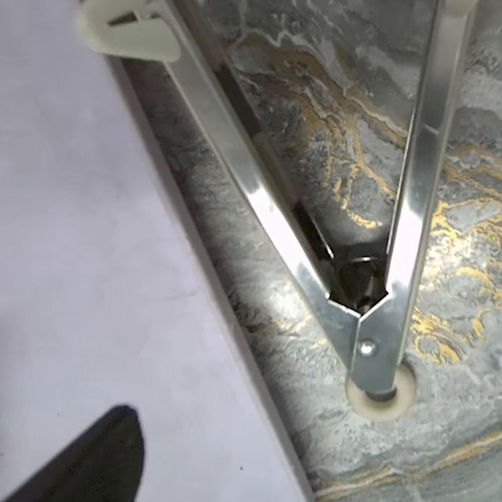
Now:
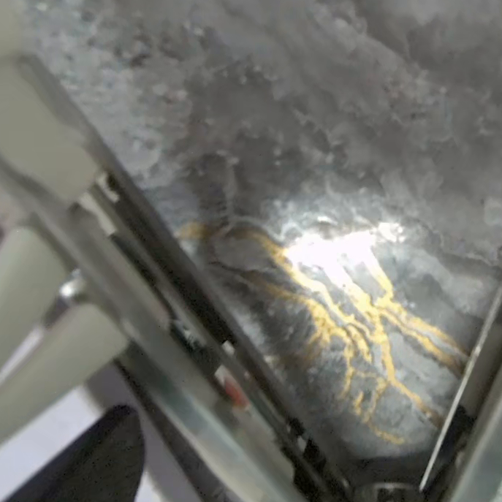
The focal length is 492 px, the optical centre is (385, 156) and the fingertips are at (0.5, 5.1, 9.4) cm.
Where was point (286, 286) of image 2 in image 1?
[281, 85]
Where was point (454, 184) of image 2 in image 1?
out of view
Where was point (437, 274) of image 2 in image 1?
[387, 66]
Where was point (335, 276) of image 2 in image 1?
[315, 73]
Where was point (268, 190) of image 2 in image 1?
[268, 6]
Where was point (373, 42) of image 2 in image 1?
out of view
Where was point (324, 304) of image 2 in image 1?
[308, 98]
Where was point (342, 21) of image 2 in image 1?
out of view
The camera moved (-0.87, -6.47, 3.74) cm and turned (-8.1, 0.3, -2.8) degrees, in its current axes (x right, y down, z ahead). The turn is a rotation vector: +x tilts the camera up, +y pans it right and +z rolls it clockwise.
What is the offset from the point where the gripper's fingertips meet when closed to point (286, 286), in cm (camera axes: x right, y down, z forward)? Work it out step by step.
Same point in image 1: (281, 85)
Lens distortion: small
Corrected for the turn = (281, 85) rotated by (8.1, -0.3, 2.8) degrees = (280, 7)
Disparity in y = 7 - 286 = -279 px
Pixels from centre = 7 - 156 = -149 px
Depth = (focal length * move down - pixels from centre * move ahead) / disparity = (492 * (-6.47) - (-149) * 3.74) / (-279) = (-3183.24 - (-557.26)) / (-279) = -2625.98 / (-279) = 9.4 cm
Right of the camera: about -1.9 cm
Down from the camera: about 2.3 cm
From the fingertips = (right, down, depth) - fingertips = (-1.9, 2.3, 9.4) - (0.5, 5.1, 9.4) = (-2.4, -2.8, 0.0) cm
Between the fingers? no
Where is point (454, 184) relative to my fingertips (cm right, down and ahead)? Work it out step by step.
Same point in image 1: out of view, so can't triangulate
Depth: about 8.9 cm
Right of the camera = (x - centre x) * depth / focal length = (454 - 385) * 8.9 / 492 = 1.2 cm
Down from the camera = (y - centre y) * depth / focal length = (184 - 156) * 8.9 / 492 = 0.5 cm
From the fingertips = (right, down, depth) - fingertips = (1.2, 0.5, 8.9) - (0.5, 5.1, 9.4) = (0.7, -4.6, -0.5) cm
Between the fingers? no
